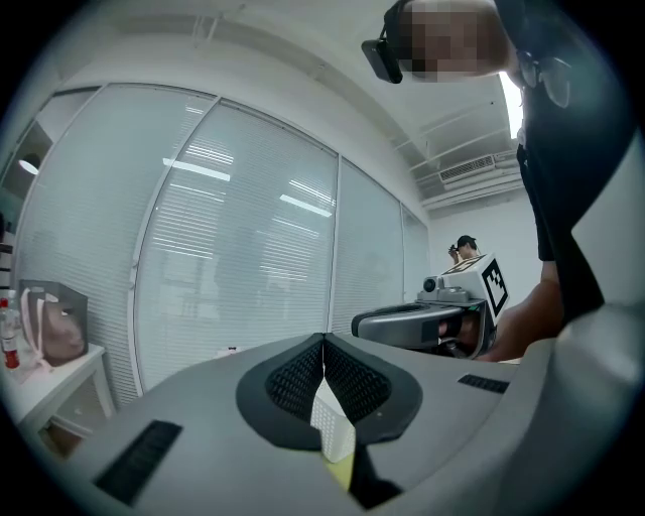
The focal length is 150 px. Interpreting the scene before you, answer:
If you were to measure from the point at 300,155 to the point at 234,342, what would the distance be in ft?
4.10

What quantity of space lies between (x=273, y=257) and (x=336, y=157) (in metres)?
1.03

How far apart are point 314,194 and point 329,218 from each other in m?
0.20

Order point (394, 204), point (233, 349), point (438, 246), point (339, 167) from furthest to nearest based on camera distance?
point (438, 246)
point (394, 204)
point (339, 167)
point (233, 349)

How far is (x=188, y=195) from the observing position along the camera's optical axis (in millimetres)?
570

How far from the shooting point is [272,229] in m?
0.82

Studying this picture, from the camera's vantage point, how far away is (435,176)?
2.06m

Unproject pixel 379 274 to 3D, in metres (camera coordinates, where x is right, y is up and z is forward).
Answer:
(0.528, -0.131, 1.333)

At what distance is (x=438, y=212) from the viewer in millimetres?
2344

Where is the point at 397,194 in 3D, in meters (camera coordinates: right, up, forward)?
(0.973, 0.851, 1.738)

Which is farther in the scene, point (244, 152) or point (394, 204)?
point (394, 204)

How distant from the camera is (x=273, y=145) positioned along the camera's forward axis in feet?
2.80

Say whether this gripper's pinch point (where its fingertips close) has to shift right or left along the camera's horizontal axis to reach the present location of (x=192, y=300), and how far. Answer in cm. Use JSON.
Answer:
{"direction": "left", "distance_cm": 59.6}

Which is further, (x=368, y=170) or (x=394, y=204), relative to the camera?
(x=394, y=204)

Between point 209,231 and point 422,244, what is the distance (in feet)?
8.35

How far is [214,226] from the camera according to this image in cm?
64.4

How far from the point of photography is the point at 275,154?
85.9 cm

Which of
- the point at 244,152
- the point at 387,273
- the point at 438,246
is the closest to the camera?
the point at 244,152

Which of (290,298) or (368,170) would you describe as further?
(368,170)

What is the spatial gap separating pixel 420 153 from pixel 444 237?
4.822 feet

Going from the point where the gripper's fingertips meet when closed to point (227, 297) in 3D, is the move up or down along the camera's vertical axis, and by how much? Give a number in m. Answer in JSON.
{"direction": "down", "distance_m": 0.129}

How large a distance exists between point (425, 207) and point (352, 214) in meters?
1.97

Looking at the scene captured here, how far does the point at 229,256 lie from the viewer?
2.233 feet

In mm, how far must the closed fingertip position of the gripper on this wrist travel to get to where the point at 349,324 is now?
1073

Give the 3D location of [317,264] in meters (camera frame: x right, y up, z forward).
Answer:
(-0.023, -0.027, 0.979)

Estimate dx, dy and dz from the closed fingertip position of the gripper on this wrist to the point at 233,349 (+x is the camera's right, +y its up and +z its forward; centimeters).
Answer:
(-37.0, -31.3, 41.2)

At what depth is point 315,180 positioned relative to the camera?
1.03m
